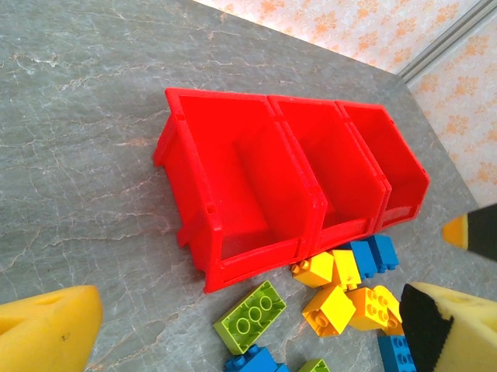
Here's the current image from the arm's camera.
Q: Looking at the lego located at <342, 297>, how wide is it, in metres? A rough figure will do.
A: 0.05 m
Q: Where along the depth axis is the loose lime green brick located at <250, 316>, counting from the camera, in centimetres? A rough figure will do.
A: 28 cm
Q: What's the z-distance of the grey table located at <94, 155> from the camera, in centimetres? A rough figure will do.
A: 30 cm
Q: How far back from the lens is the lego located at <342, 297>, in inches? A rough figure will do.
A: 12 in
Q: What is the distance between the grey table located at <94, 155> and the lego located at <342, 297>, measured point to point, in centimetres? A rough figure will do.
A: 29 cm
